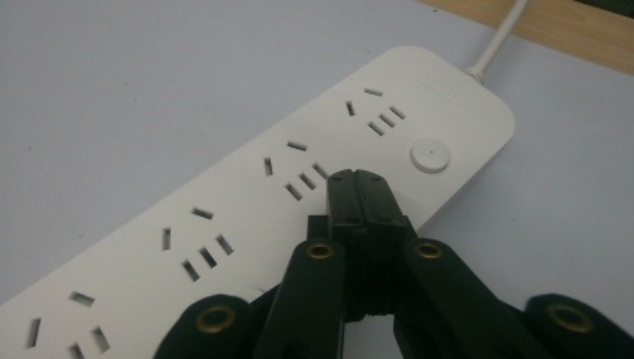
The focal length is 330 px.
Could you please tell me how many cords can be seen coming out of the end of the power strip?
There is one cord coming out of the end.
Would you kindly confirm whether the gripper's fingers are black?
Yes, they are black.
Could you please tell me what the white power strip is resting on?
A pale grey surface
How wide is the thing at x=432, y=154 where the fingers would close on it? Measure in centimeters.
1.4 cm
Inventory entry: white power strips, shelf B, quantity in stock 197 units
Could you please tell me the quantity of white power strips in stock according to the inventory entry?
The inventory entry lists 197 units in stock.
